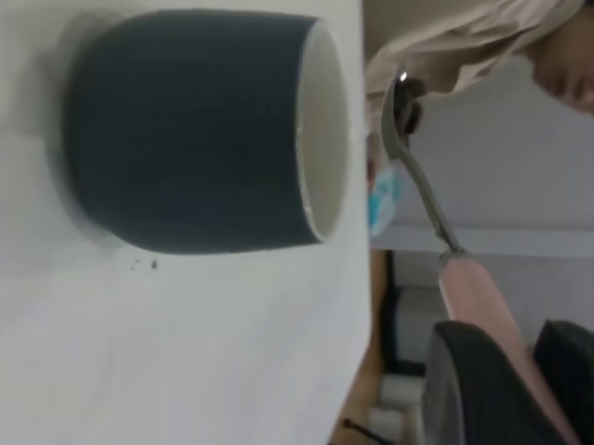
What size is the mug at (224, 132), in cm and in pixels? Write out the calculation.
Physical size ≈ 11.2 cm
Edges: (63, 132), (348, 132)
Apparent size = 348 - 63 = 285 px
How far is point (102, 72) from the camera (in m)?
0.246
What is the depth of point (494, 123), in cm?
139.3
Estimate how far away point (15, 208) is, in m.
0.235
